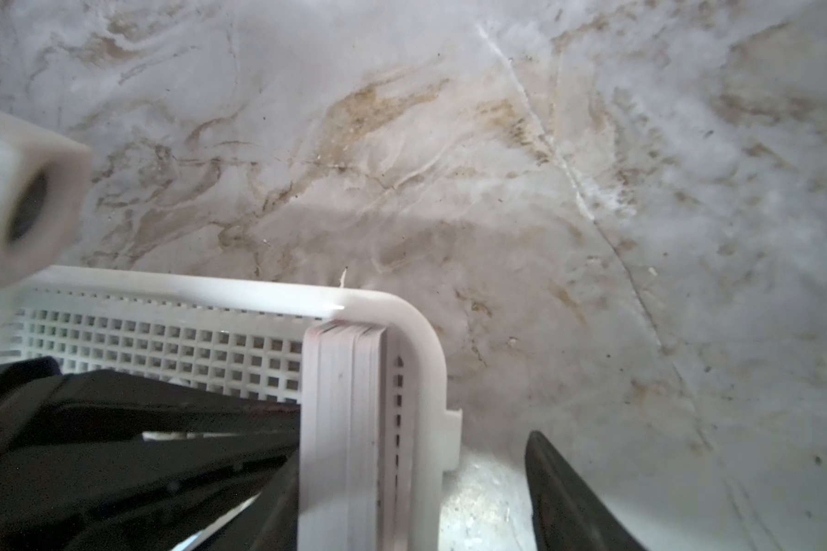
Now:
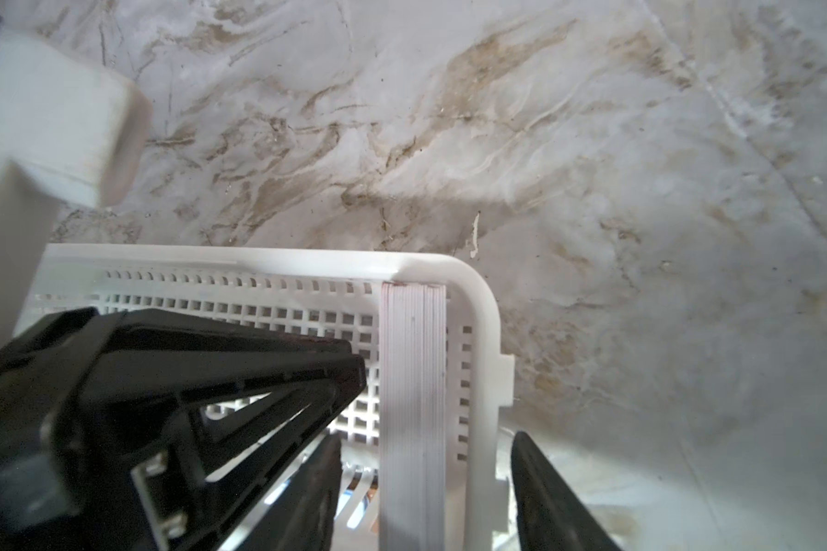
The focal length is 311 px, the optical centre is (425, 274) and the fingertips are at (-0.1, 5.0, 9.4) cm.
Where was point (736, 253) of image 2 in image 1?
[576, 336]
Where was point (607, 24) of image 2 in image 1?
[476, 87]
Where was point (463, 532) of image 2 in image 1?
out of view
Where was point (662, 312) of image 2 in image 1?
[506, 389]
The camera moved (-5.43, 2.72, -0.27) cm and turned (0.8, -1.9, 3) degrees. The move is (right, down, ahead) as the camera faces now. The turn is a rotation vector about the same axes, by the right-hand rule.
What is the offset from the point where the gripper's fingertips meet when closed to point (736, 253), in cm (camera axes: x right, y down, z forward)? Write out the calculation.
Same point in image 1: (576, 336)
Lens distortion: small
Without the rotation = (576, 336) rotated by (-0.8, 1.9, -3) degrees = (593, 333)
Disparity in x = 593 - 736 = -143 px
Pixels from centre = 593 - 425 = 168 px
Depth = (focal length * move right - pixels from centre * move ahead) / disparity = (311 * (-5.43) - 168 * (-0.27)) / (-143) = (-1688.73 - (-45.36)) / (-143) = -1643.37 / (-143) = 11.5 cm
Right of the camera = (x - centre x) * depth / focal length = (736 - 425) * 11.5 / 311 = 11.5 cm
Down from the camera = (y - centre y) * depth / focal length = (253 - 274) * 11.5 / 311 = -0.8 cm
Offset = (right, down, depth) - fingertips = (11.5, -0.8, 11.5) - (-0.1, 5.0, 9.4) = (11.6, -5.8, 2.1) cm
Between the fingers? no
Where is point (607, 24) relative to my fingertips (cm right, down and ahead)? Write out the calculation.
Same point in image 1: (476, 87)
Lens distortion: small
Without the rotation = (476, 87) rotated by (-0.8, 1.9, -3) degrees = (476, 89)
Disparity in x = 476 - 607 = -131 px
Pixels from centre = 476 - 425 = 51 px
Depth = (focal length * move right - pixels from centre * move ahead) / disparity = (311 * (-5.43) - 51 * (-0.27)) / (-131) = (-1688.73 - (-13.77)) / (-131) = -1674.96 / (-131) = 12.8 cm
Right of the camera ≈ 7.5 cm
Down from the camera ≈ -9.7 cm
Offset = (right, down, depth) - fingertips = (7.5, -9.7, 12.8) - (-0.1, 5.0, 9.4) = (7.6, -14.7, 3.4) cm
Between the fingers? no
